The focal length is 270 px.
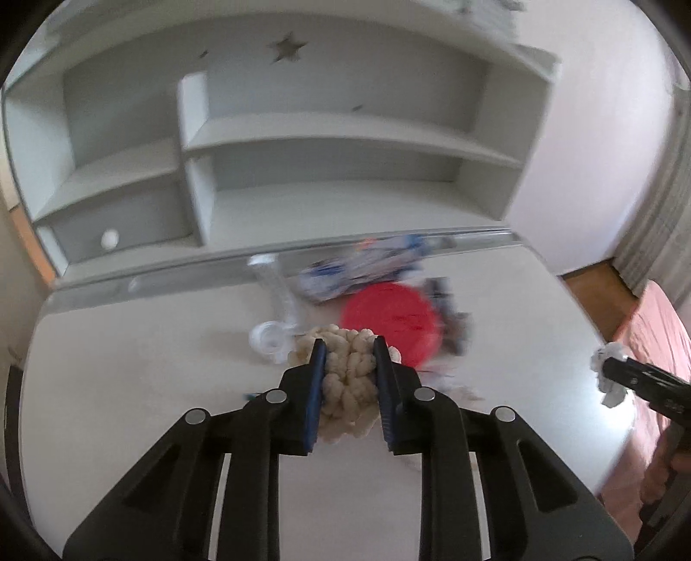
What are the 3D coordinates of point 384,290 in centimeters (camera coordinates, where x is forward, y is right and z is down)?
(22.4, 3.2, 0.9)

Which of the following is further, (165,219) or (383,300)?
(165,219)

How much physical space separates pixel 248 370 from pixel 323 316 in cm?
8.5

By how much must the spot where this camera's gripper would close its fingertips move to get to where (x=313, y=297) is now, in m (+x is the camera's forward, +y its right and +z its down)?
(0.111, -0.030, -0.018)

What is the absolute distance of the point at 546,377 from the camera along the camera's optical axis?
0.713ft

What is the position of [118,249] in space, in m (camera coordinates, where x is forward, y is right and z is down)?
(0.253, -0.300, -0.041)

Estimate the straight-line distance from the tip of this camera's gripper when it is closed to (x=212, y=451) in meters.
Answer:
0.08

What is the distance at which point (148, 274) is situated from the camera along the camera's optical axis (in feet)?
0.81

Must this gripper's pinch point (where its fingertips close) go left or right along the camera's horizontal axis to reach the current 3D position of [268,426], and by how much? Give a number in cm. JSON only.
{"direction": "left", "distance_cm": 2.1}

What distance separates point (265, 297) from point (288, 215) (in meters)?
0.14

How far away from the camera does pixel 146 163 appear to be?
22.3 centimetres

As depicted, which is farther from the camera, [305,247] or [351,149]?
[351,149]

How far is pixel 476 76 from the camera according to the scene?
342 millimetres

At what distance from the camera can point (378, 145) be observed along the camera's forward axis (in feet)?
0.88

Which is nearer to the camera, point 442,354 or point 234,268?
point 442,354

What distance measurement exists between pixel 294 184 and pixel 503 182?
37.2 centimetres

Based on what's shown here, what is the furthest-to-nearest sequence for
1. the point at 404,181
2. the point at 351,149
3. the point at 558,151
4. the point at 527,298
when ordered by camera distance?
the point at 558,151 > the point at 404,181 > the point at 351,149 > the point at 527,298

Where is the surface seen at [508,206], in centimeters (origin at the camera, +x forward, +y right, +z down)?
(40.8, 29.6, -13.5)

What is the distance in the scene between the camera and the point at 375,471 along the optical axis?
0.15 m

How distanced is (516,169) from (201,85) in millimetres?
497

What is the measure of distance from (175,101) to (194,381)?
0.25 metres

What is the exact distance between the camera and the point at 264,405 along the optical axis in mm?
71

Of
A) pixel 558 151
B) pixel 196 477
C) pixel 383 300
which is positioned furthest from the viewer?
pixel 558 151

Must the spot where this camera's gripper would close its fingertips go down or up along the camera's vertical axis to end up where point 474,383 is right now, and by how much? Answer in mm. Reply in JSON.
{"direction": "down", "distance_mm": 61}

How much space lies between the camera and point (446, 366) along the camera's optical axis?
0.730 ft

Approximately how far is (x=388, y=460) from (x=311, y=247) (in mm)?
237

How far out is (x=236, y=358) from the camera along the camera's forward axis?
203mm
